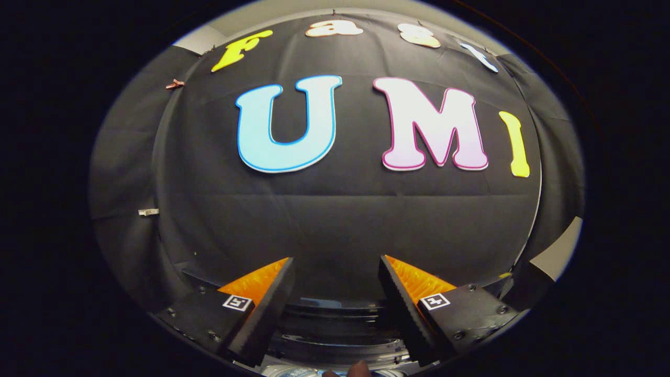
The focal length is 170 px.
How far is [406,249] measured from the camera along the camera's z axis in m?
0.438

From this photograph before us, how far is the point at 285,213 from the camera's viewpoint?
44.8 cm

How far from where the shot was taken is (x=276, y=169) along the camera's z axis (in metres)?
0.433

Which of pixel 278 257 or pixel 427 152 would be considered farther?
pixel 278 257

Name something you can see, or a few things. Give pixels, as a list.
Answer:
- washing machine [335,335]

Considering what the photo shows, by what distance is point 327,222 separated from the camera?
44.4 centimetres

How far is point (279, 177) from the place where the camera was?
17.16 inches

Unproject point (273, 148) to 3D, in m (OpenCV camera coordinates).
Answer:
(-0.182, -0.147, 0.426)

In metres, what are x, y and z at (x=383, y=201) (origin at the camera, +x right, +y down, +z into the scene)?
(0.111, 0.017, 0.428)

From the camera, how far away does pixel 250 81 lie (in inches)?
15.75

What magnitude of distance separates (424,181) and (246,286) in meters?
0.447

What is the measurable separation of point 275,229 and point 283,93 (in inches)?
18.21

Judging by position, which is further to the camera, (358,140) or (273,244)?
(273,244)

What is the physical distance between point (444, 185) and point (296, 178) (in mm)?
401

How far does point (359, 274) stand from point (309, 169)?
1.211 ft

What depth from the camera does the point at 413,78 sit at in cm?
37.3

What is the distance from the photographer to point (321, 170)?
0.428 metres
